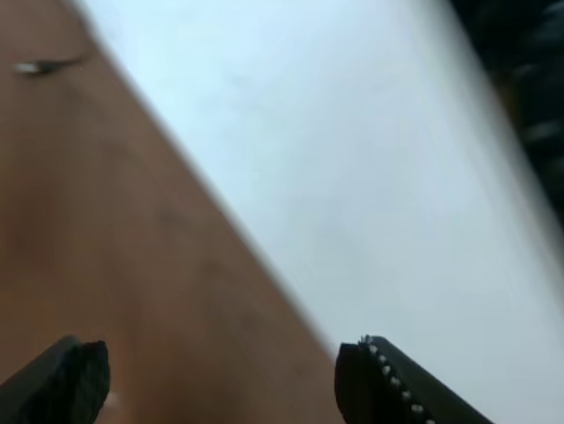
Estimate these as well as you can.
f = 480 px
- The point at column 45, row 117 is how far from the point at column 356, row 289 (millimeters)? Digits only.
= 502
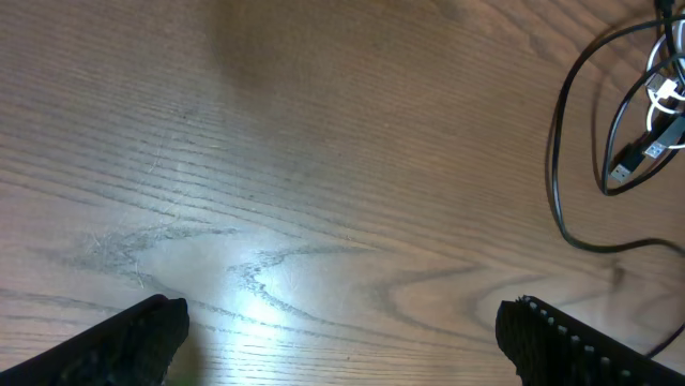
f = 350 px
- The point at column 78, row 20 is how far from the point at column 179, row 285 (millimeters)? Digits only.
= 175
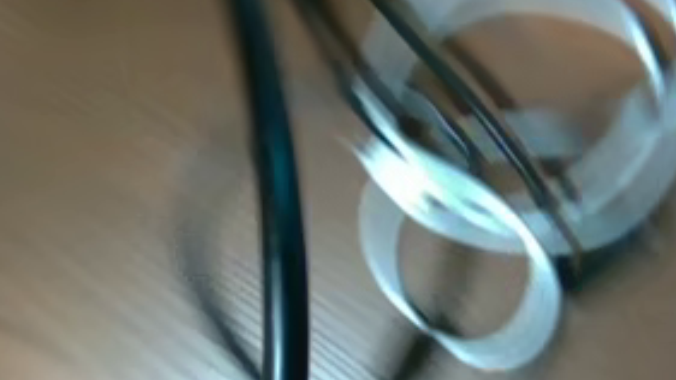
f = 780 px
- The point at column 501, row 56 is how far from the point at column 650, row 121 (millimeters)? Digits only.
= 48
